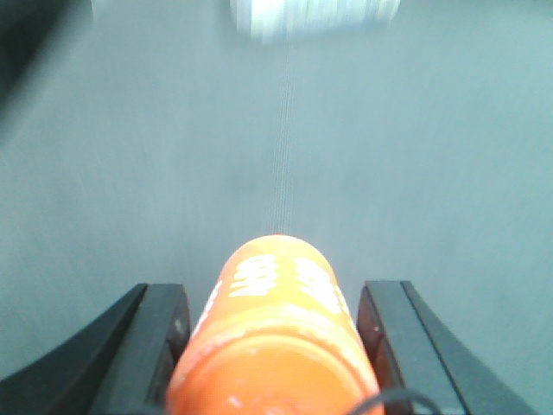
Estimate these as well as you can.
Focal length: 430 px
Measured from the camera, the point at column 367, row 214 is 405 mm away.
The distance between the camera and the point at column 304, row 118 comes out to 486 mm.
Taking depth into account, the point at column 59, row 308 and the point at column 304, row 118 are 310 mm apart.
The z-distance from the camera to the point at column 59, row 308 is 306 mm.
The point at column 416, row 262 appears at a camera distance of 376 mm.
Relative to the camera, the point at column 41, row 279 sits at a depth of 318 mm.
The range from the camera to the point at column 314, row 303 is 103 mm.
Measured from the camera, the point at column 429, row 95 is 553 mm away.
